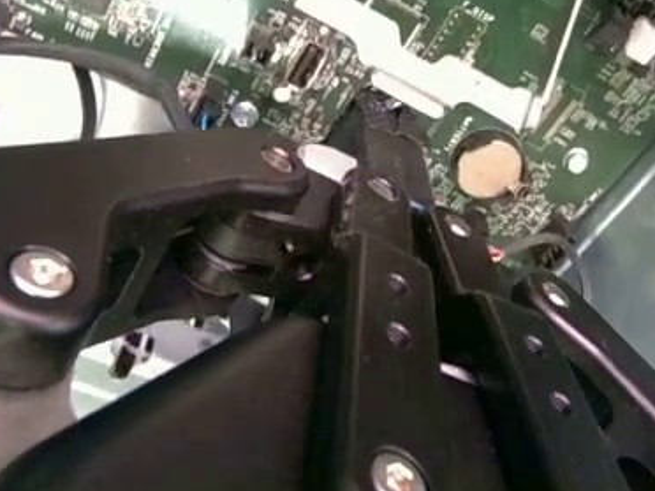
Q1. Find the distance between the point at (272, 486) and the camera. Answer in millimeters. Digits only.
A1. 66

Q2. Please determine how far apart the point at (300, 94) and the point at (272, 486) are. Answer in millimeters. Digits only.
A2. 148

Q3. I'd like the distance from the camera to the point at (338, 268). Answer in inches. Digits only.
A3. 3.8

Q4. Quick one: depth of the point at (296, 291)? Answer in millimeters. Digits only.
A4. 118

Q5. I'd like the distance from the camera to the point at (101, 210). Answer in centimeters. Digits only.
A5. 8.3

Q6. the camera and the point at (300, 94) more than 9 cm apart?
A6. yes

